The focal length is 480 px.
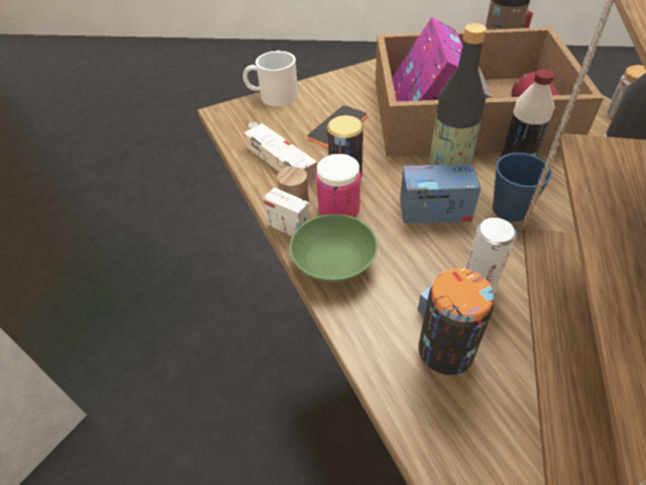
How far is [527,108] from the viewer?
852mm

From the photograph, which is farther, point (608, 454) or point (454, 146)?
point (454, 146)

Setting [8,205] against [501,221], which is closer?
[501,221]

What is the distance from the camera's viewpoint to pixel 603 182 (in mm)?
623

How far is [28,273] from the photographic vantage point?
199.5cm

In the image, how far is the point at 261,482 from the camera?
1415 millimetres

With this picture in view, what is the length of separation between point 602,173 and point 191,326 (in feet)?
4.89

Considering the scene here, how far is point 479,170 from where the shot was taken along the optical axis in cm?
96.3

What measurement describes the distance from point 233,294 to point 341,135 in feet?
3.80

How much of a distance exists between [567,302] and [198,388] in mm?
1254

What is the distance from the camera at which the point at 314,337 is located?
173.4cm

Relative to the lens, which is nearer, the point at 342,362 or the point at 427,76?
the point at 342,362

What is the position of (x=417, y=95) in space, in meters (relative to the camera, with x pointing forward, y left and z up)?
(0.984, -0.192, 0.299)

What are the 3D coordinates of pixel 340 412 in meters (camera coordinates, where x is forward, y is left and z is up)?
(1.545, -0.057, -0.545)

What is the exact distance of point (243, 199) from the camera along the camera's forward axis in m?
2.25

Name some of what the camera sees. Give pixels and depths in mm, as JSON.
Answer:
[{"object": "box", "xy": [279, 151], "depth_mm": 969}, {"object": "mug", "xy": [275, 81], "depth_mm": 1101}, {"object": "bottle", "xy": [531, 116], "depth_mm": 855}, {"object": "jar", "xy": [338, 186], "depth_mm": 815}]

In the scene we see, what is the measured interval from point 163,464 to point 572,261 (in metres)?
1.29

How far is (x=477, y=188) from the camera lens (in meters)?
0.81
